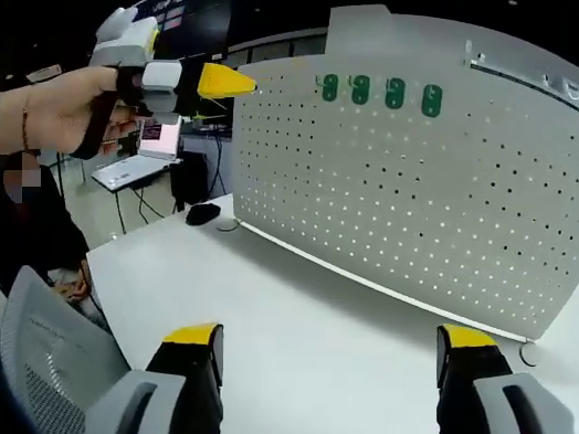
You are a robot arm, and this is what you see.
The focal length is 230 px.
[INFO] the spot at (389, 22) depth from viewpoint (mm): 1910
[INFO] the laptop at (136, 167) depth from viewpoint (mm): 662
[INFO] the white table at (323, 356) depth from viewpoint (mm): 260
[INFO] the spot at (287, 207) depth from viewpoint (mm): 451
